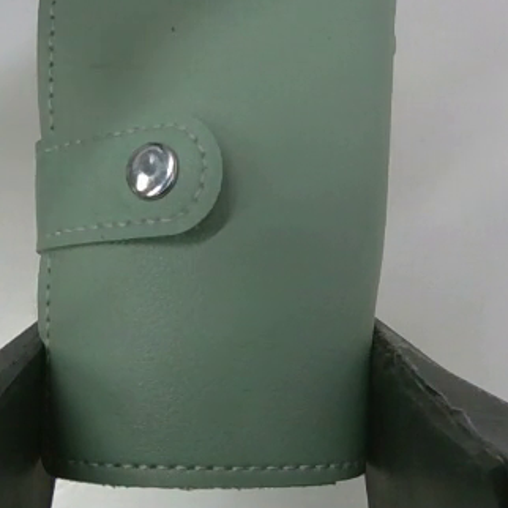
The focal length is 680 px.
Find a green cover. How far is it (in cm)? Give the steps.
Pixel: (218, 13)
Edge pixels: (39, 195), (386, 205)
Apparent span = sqrt((386 - 39)^2 + (205 - 195)^2) = 347 px
Physical span ≈ 6.4 cm
Distance = focal length * physical span / apparent span = 680 * 6.4 / 347 = 12.5 cm
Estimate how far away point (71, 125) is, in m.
0.123
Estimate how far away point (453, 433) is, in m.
0.085
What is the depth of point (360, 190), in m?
0.123
